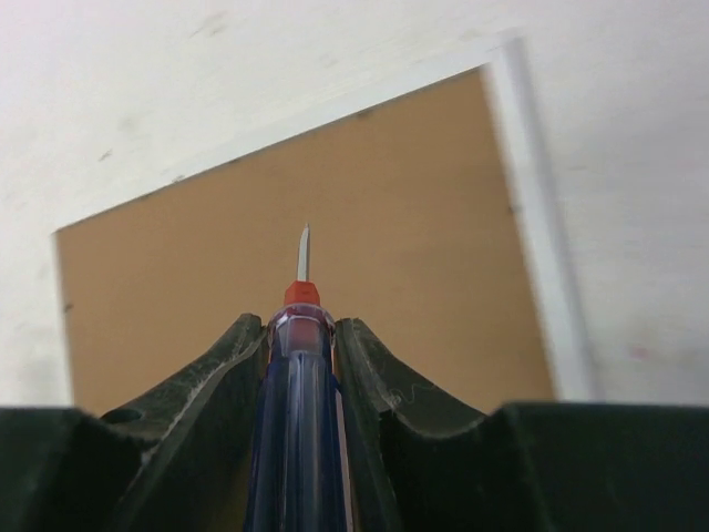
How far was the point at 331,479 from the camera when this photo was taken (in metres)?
0.10

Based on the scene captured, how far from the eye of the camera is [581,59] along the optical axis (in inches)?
10.48

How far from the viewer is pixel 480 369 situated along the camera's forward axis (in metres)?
0.28

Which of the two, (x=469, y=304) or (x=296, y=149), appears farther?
(x=296, y=149)

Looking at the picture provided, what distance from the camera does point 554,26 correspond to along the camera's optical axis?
0.27 metres

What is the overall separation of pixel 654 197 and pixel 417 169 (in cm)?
12.3

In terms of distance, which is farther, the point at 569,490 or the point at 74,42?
the point at 74,42

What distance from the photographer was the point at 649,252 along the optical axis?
0.825ft

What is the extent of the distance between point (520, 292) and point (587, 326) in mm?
37

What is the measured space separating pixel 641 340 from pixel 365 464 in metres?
0.22

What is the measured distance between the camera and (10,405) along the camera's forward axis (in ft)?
1.61

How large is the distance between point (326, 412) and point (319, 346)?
21 millimetres

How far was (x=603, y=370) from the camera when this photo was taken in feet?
0.84

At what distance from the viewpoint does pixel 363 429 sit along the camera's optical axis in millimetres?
82

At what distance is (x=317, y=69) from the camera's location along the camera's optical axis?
0.33 meters

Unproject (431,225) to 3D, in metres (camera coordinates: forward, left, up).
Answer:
(0.292, -0.045, 0.024)

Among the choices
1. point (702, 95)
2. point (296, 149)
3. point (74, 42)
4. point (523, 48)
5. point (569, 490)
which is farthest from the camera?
point (74, 42)

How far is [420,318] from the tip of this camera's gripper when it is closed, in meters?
0.16

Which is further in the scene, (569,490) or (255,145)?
(255,145)

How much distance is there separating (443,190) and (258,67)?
0.17 meters

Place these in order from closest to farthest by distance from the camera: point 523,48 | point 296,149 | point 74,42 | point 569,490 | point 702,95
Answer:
point 569,490
point 702,95
point 523,48
point 296,149
point 74,42

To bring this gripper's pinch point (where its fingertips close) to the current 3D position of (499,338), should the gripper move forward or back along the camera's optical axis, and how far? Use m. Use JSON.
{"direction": "forward", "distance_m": 0.126}

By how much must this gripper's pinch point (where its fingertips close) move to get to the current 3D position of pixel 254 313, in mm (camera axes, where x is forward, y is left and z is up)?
(198, 57, -16)

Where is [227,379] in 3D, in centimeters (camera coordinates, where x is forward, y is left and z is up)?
(9.0, 2.4, -2.2)

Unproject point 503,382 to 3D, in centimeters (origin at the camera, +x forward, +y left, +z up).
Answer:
(27.3, -8.1, -6.5)

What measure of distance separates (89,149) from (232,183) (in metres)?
0.19

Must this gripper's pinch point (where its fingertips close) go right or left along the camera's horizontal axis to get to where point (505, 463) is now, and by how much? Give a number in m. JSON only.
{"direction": "right", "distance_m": 0.027}
